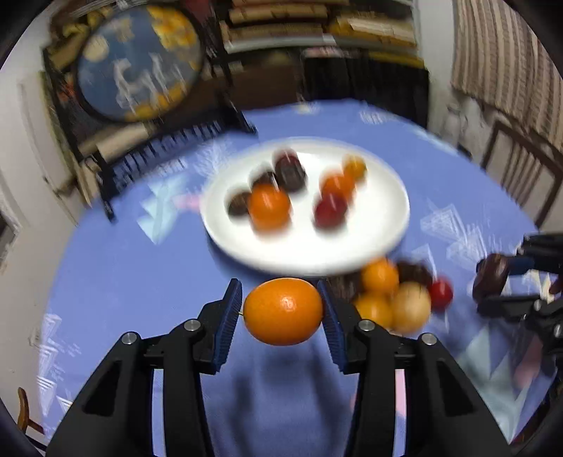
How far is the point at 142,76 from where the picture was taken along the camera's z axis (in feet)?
0.947

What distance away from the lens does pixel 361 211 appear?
255 millimetres

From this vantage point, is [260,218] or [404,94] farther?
[404,94]

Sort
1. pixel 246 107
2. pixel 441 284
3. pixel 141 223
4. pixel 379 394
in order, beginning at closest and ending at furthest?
pixel 379 394 → pixel 441 284 → pixel 141 223 → pixel 246 107

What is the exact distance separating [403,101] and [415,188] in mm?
1343

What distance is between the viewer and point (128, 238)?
280 millimetres

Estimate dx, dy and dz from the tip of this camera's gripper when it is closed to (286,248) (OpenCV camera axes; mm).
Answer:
(9, -17, 97)

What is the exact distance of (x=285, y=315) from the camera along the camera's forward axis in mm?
92

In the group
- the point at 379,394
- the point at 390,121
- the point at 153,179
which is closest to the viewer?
the point at 379,394

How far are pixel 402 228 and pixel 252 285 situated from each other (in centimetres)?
16.0

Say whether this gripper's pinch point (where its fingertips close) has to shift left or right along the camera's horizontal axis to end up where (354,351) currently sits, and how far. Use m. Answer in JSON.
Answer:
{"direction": "right", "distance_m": 0.028}

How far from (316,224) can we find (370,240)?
0.207 ft

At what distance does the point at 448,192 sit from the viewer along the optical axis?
0.272 m

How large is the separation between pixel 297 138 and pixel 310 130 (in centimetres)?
5.4

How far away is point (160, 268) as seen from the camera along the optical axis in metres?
0.233

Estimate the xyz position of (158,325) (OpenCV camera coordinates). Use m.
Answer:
(-0.122, 0.096, 0.180)

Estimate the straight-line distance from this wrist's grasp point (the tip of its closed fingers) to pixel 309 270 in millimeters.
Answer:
48

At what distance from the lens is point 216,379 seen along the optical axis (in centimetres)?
14.4

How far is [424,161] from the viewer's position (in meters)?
0.336

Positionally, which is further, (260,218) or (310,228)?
(310,228)

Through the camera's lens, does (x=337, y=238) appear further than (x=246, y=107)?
No

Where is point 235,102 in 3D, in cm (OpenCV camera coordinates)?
(-23.7, -71.6, 103.1)

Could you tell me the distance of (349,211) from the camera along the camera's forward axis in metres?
0.258

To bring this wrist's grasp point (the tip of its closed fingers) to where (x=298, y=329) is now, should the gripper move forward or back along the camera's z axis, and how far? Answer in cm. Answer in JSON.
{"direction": "back", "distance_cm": 3.8}

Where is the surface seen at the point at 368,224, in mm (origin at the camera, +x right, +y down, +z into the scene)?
(106, -7, 238)

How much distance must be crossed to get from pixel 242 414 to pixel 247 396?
1.8 centimetres

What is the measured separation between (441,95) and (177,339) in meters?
1.736
